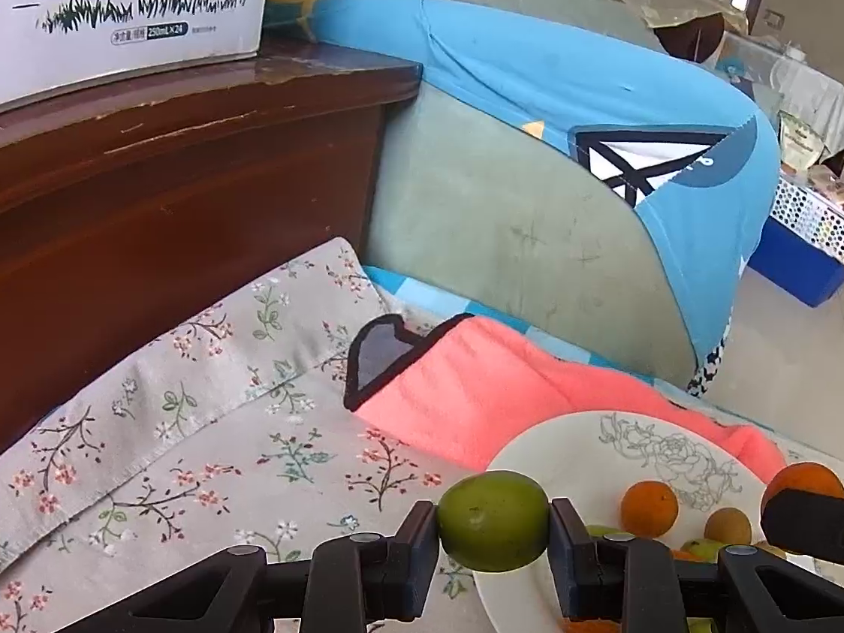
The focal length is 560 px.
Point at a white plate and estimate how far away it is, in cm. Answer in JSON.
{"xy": [573, 454], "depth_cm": 32.0}
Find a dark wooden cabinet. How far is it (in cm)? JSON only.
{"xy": [122, 197], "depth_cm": 22.8}
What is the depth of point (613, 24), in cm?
128.8
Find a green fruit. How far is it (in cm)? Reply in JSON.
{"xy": [494, 519], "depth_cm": 13.9}
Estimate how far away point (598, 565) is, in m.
0.105
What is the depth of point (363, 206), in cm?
46.1
